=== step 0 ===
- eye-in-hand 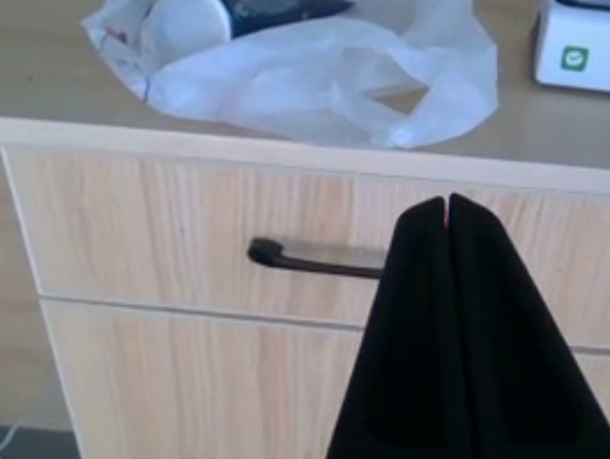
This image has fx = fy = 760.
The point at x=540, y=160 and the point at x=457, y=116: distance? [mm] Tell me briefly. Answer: They're about 62 mm apart.
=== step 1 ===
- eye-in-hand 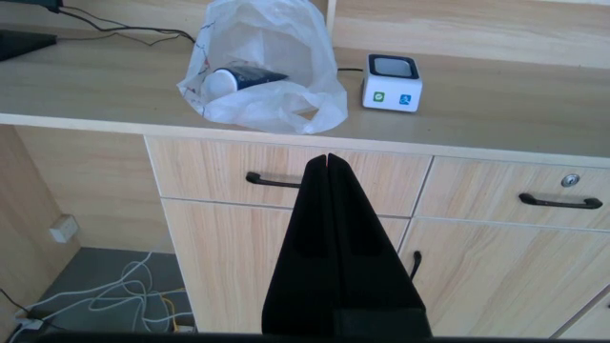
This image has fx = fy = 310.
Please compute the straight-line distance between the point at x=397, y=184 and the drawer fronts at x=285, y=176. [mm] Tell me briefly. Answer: I'd say 185 mm.
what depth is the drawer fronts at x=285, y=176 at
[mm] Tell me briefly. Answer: 519 mm.
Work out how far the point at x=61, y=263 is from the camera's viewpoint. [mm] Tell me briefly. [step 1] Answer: Around 1312 mm.
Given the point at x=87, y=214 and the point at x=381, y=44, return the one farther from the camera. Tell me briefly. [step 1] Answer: Looks like the point at x=87, y=214.
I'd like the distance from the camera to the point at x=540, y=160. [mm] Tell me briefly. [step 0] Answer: Roughly 456 mm from the viewpoint.
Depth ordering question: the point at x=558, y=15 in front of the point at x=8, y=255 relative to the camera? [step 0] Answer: Yes.
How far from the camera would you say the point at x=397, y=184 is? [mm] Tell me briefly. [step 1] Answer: Estimated at 520 mm.
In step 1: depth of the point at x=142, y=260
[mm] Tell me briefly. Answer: 1378 mm from the camera.
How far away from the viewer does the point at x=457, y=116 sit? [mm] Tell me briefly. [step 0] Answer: It's roughly 440 mm from the lens.
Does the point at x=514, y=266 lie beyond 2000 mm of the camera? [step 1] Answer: No.
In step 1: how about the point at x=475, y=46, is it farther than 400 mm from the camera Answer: Yes.
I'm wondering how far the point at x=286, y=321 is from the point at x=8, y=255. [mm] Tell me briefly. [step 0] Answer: ~800 mm
